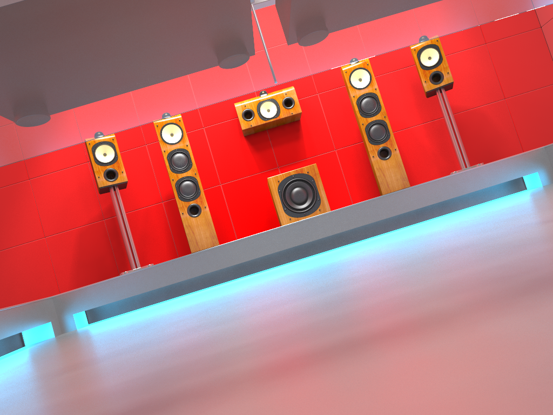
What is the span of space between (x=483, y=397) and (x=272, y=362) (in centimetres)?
37

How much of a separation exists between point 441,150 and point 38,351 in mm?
3263

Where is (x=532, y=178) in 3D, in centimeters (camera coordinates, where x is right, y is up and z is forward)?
(175, 20, 327)

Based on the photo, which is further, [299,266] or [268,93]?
[268,93]

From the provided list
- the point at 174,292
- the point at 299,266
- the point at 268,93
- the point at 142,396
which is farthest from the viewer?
the point at 268,93

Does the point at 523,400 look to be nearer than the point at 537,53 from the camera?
Yes

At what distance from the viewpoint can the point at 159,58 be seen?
0.71 metres

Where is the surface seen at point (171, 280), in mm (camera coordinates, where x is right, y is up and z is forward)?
(-685, -477, 3122)

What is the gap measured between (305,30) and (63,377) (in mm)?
994

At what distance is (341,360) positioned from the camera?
1.99ft

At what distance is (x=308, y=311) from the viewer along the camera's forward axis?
3.46 ft

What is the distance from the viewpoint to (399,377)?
19.1 inches

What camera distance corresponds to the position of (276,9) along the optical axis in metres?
0.67

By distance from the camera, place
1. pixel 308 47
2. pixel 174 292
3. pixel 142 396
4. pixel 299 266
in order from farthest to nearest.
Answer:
1. pixel 174 292
2. pixel 299 266
3. pixel 308 47
4. pixel 142 396

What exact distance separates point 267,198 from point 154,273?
47.8 inches

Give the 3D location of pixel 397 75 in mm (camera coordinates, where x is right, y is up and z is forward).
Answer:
(1025, 1111, 4047)

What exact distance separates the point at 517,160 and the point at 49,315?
3197 millimetres

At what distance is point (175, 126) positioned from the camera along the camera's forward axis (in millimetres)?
3452

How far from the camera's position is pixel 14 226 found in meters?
3.93

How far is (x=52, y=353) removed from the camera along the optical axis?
195cm

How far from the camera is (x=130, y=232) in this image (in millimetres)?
3443

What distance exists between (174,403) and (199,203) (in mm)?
2814

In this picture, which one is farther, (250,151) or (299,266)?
(250,151)
